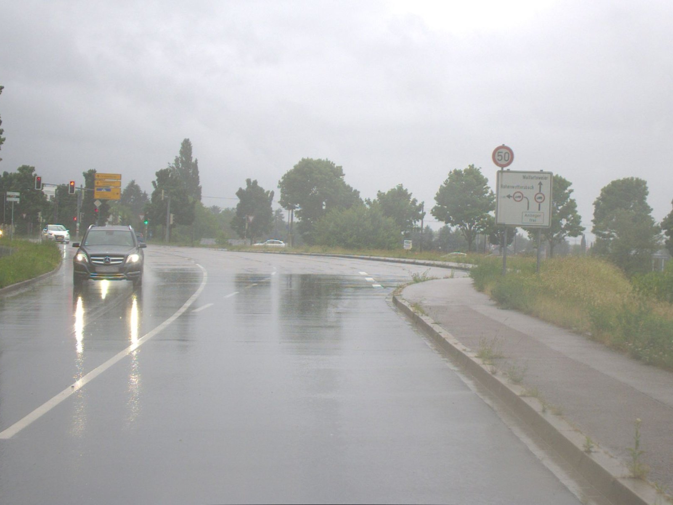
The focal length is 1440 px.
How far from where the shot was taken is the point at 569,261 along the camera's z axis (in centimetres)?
3891

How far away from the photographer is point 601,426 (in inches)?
435

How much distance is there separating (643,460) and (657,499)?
37 cm

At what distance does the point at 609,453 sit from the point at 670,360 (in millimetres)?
6142

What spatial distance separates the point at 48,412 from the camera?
12299mm

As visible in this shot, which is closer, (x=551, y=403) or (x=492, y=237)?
(x=551, y=403)

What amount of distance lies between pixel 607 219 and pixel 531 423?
27.5m

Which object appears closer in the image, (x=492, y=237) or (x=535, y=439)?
(x=535, y=439)

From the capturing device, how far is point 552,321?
77.5 feet

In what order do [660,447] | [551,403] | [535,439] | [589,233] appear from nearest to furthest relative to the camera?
[660,447], [535,439], [551,403], [589,233]

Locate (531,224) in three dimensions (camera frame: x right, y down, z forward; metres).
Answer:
(5.29, -0.75, 39.05)

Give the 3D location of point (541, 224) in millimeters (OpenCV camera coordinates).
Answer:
(5537, -749, 39008)

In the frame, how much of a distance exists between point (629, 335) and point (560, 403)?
6.01m

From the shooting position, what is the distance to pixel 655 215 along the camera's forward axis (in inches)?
1518

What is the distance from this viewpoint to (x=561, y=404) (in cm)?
1220

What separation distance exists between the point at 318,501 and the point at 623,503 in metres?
1.73

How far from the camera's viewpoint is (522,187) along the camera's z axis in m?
39.1

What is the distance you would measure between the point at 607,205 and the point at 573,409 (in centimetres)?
2743

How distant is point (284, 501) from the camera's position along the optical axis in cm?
852

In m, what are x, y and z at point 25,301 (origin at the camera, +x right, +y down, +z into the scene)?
(-7.73, 1.20, 35.80)

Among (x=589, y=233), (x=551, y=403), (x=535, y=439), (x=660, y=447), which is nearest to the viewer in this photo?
(x=660, y=447)

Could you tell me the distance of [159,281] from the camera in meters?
41.5

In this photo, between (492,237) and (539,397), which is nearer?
(539,397)
